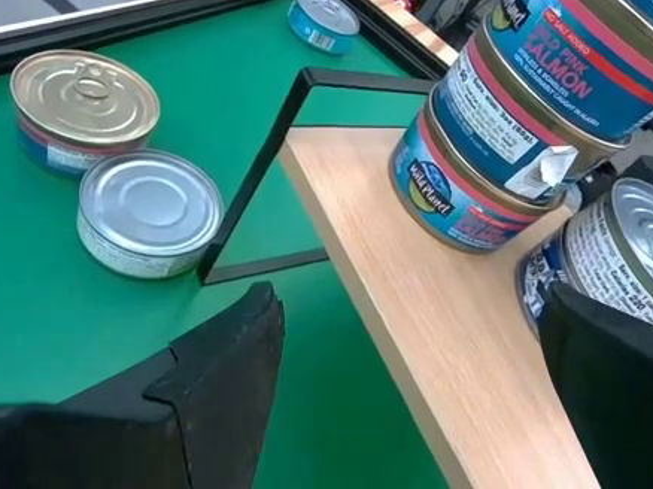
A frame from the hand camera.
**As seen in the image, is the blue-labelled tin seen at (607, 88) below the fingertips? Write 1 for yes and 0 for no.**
0

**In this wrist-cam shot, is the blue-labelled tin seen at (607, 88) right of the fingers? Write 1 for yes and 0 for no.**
1

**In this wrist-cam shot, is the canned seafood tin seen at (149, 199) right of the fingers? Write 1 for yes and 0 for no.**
0

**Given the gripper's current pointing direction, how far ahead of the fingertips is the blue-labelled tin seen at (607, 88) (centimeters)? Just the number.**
8.4

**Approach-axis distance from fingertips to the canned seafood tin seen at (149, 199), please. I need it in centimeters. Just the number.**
20.2

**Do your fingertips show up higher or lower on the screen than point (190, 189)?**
lower

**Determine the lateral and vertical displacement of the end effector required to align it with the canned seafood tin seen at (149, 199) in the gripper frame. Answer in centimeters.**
left by 15.1, down by 3.5

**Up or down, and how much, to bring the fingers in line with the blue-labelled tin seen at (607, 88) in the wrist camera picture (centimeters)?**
up by 4.3

